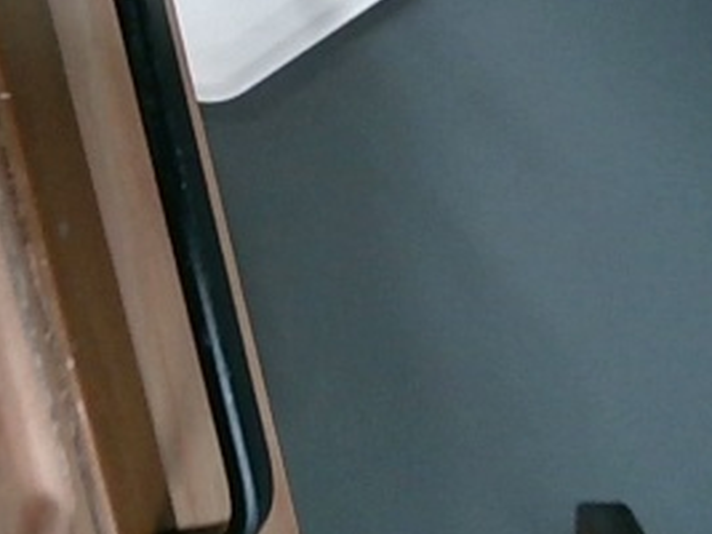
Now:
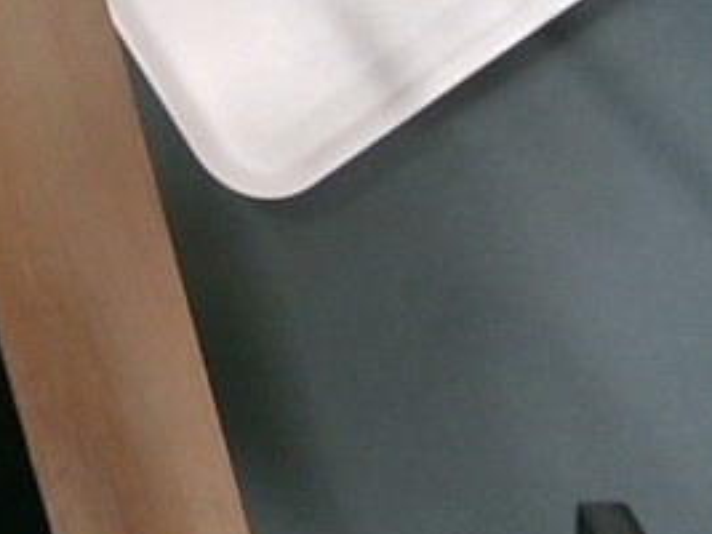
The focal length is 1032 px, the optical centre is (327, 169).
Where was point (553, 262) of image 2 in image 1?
[433, 151]
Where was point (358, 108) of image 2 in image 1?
[285, 29]
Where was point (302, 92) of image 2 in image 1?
[238, 18]
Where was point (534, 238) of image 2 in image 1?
[419, 133]
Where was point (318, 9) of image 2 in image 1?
out of view
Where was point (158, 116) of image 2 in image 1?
hidden
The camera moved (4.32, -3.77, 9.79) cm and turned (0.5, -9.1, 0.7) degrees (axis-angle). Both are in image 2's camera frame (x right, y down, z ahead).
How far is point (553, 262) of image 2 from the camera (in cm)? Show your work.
Match in image 1: (433, 151)
Lens distortion: small
Without the rotation = (433, 151) rotated by (-0.5, 9.1, -0.7) degrees = (603, 157)
Disparity in y = 157 - 262 = -105 px
Pixels from centre = 157 - 169 = -12 px
Depth = (focal length * move down - pixels from centre * move ahead) / disparity = (1032 * (-3.77) - (-12) * 9.79) / (-105) = (-3890.64 - (-117.48)) / (-105) = -3773.16 / (-105) = 35.9 cm
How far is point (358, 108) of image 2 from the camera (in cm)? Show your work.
Match in image 1: (285, 29)
Lens distortion: small
Without the rotation = (285, 29) rotated by (-0.5, 9.1, -0.7) degrees = (448, 37)
Disparity in x = 448 - 358 = 90 px
Pixels from centre = 448 - 327 = 121 px
Depth = (focal length * move right - pixels from centre * move ahead) / disparity = (1032 * 4.32 - 121 * 9.79) / 90 = (4458.24 - 1184.59) / 90 = 3273.65 / 90 = 36.4 cm
